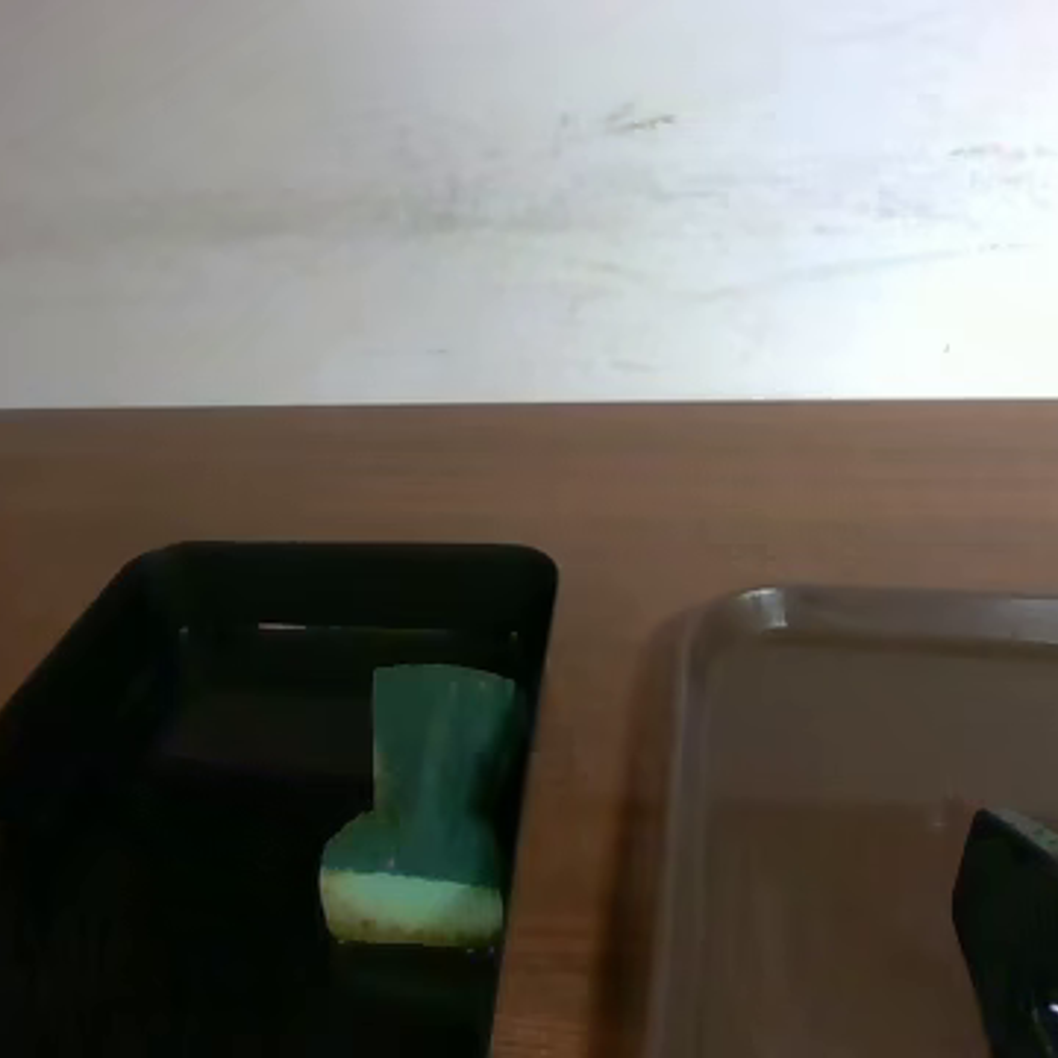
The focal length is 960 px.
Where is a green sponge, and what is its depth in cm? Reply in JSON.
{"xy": [412, 871], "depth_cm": 26.8}
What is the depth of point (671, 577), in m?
0.442
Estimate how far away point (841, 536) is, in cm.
46.0
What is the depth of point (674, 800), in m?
0.322
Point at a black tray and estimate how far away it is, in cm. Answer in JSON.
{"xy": [77, 909], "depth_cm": 30.6}
